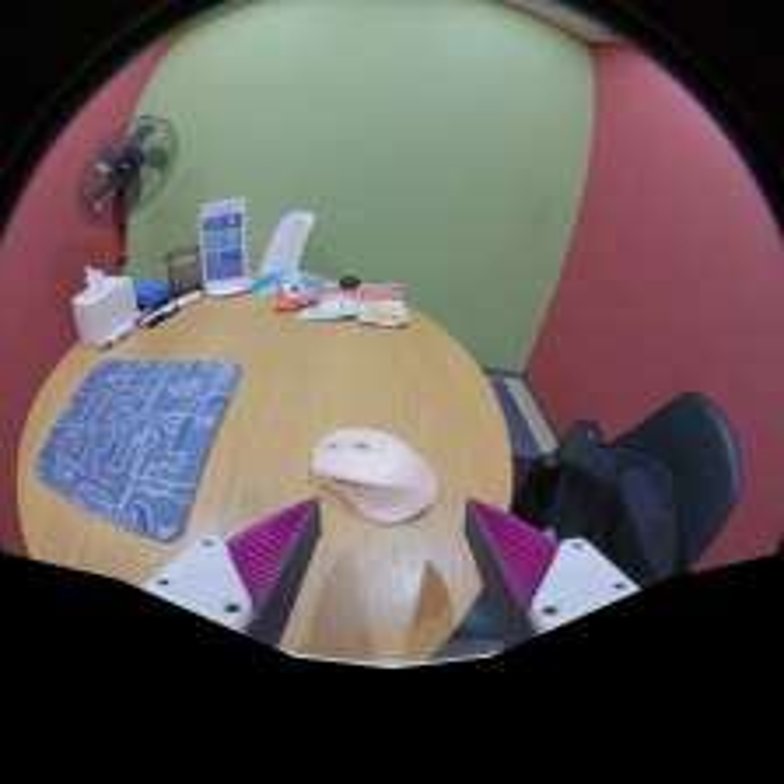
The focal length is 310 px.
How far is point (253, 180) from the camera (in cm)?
97.0
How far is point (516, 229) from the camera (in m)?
1.22
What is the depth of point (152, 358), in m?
0.35
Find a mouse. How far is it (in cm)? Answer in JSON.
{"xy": [379, 474], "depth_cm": 23.7}
